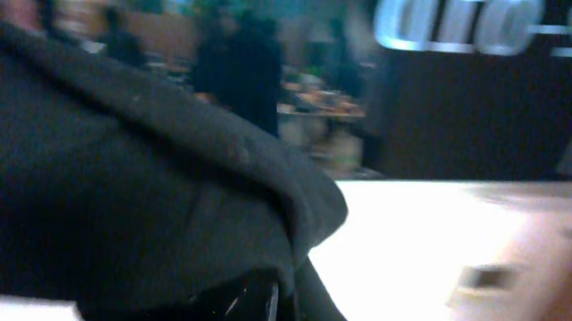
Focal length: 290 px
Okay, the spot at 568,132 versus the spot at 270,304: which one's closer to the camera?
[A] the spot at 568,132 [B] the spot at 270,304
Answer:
B
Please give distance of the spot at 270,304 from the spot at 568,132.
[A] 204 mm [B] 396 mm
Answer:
B
